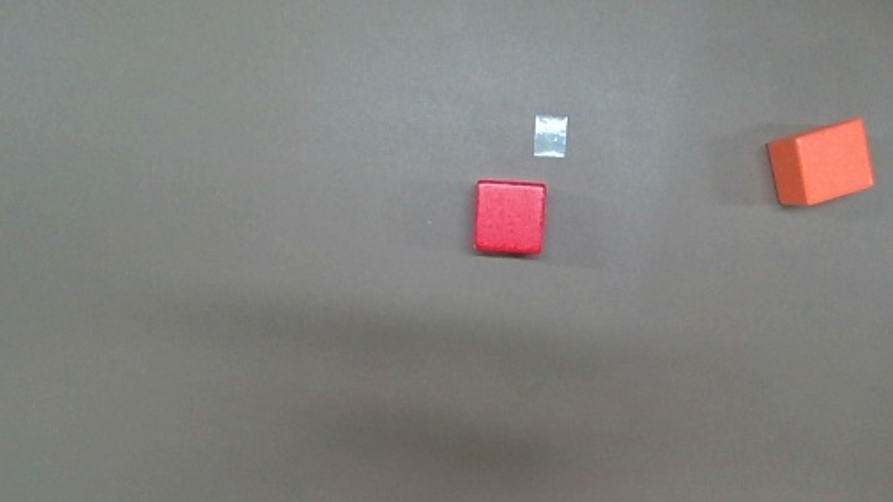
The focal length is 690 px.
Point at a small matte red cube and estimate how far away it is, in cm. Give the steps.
Position in the image: (510, 205)
Opposite edges: (508, 252), (511, 180)
Apparent span = sqrt((511 - 508)**2 + (252 - 180)**2) = 72 px
Physical span ~ 5.0 cm
Distance from the camera = focal length * physical span / apparent span = 690 * 5.0 / 72 = 47.9 cm
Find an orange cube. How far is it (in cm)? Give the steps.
Position in the image: (821, 165)
Opposite edges: (813, 131), (831, 198)
Apparent span = sqrt((831 - 813)**2 + (198 - 131)**2) = 69 px
Physical span ~ 4.9 cm
Distance from the camera = focal length * physical span / apparent span = 690 * 4.9 / 69 = 49.0 cm
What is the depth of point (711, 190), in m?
0.53
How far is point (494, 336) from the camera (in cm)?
55.2
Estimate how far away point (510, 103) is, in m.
0.52
